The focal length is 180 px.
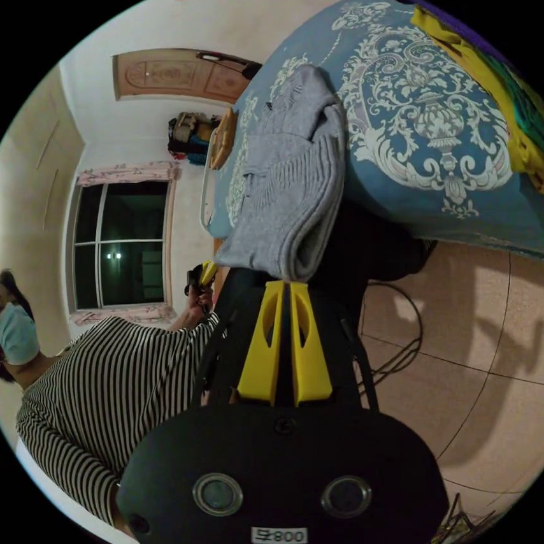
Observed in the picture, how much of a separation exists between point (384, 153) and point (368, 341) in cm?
80.8

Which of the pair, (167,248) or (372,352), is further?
(167,248)

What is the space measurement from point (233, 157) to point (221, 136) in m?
0.28

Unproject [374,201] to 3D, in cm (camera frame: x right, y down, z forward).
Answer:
(16.1, -11.7, 24.7)

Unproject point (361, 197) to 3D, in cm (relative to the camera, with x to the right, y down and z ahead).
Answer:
(14.4, -12.5, 25.8)

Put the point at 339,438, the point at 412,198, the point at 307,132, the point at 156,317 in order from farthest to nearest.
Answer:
the point at 156,317
the point at 307,132
the point at 412,198
the point at 339,438

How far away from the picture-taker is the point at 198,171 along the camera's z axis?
300.9 cm

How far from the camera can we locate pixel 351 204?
27.9cm

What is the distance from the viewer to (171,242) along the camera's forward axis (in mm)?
2905

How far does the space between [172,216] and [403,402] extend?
12.169 ft

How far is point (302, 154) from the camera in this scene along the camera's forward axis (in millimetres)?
301

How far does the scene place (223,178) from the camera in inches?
41.09

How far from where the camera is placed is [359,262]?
0.25 metres

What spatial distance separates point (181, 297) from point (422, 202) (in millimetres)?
3388

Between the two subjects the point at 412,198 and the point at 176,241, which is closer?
the point at 412,198

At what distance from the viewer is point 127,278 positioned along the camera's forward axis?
9.061ft

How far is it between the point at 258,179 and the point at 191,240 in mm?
2904

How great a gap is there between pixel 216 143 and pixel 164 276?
257.2 centimetres

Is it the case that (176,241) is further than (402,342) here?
Yes

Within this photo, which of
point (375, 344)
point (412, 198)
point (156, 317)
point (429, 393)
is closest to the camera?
point (412, 198)

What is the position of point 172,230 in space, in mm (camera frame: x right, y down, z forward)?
(-1773, -769, 2905)

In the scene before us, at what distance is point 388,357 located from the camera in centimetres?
63.3

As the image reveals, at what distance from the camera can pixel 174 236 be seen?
2.93 meters
